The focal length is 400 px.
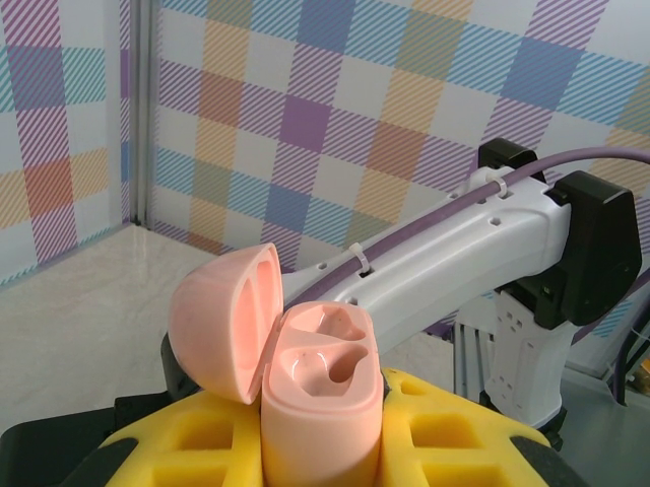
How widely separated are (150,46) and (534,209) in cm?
77.3

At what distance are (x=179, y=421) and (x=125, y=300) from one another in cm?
65.1

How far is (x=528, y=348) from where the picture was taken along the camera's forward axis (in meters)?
0.335

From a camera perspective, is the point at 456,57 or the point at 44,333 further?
the point at 456,57

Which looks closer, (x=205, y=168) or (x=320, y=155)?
(x=320, y=155)

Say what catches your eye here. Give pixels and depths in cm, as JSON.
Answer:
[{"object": "lid", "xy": [218, 325], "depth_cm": 7.1}, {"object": "pink charging case", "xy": [324, 405], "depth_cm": 6.3}]

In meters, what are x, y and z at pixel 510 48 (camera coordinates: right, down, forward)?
(0.293, -0.302, 0.606)

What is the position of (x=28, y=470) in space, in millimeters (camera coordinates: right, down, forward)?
(-128, 100, 175)

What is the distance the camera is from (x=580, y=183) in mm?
216

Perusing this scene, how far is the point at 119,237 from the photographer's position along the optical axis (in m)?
0.804

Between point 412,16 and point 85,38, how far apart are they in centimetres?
53.3

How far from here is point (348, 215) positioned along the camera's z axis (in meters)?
0.790

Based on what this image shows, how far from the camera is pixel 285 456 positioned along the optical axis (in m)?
0.065

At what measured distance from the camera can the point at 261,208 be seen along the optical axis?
33.09 inches

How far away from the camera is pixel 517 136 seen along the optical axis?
65.0 cm

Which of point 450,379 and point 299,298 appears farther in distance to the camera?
point 450,379

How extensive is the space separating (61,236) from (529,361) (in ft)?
2.547

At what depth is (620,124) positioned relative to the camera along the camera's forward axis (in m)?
0.604
